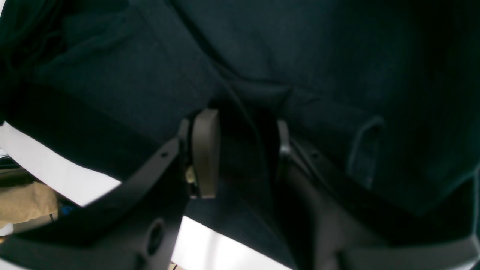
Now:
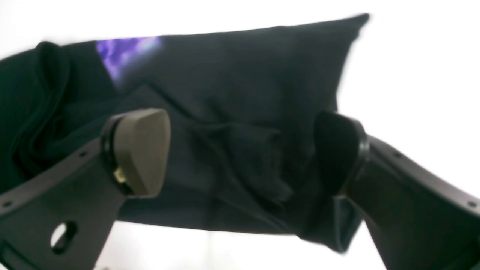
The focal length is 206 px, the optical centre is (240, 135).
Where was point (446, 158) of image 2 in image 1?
out of view
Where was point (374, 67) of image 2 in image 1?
out of view
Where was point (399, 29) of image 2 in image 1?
out of view
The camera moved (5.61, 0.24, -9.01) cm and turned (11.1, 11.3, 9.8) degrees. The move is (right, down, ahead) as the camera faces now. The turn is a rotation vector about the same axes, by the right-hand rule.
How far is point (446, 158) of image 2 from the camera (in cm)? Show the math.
Same point in image 1: out of view, so can't triangulate
Depth ≈ 18.0 cm
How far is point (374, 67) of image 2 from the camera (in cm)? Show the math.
Same point in image 1: out of view, so can't triangulate
Depth ≈ 19.7 cm
